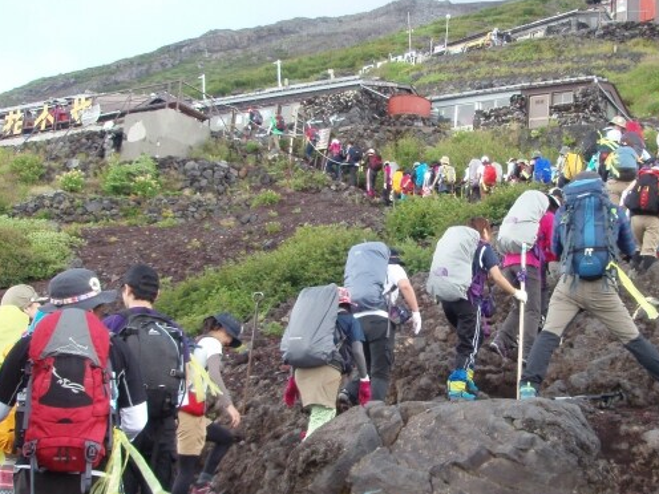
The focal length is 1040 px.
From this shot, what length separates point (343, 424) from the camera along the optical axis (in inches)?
278

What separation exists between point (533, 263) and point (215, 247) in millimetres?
14757

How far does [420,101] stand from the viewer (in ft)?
130

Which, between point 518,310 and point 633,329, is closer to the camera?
point 633,329

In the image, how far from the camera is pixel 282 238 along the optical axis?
921 inches

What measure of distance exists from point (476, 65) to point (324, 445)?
166 feet

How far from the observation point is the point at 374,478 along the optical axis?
6.49 m

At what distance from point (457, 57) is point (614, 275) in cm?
5448

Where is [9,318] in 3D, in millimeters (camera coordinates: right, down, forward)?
(-2060, 460, 6885)

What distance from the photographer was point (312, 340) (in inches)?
305

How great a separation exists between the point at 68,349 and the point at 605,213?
4542 mm

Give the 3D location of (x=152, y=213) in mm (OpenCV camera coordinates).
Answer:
(-4713, -902, 28161)

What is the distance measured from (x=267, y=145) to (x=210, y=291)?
53.3ft

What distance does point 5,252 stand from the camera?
23.2 meters

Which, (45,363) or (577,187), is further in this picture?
(577,187)

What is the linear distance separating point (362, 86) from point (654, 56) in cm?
1592

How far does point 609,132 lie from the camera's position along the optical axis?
1280 cm

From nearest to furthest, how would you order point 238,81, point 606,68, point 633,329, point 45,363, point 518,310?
point 45,363 < point 633,329 < point 518,310 < point 606,68 < point 238,81

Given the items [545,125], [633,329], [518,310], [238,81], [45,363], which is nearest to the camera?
[45,363]

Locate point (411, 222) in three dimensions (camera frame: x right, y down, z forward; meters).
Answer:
(1.69, -0.51, 21.49)

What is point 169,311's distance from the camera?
60.4 ft

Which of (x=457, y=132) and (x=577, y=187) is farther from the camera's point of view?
(x=457, y=132)

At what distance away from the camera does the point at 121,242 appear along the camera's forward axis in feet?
81.8
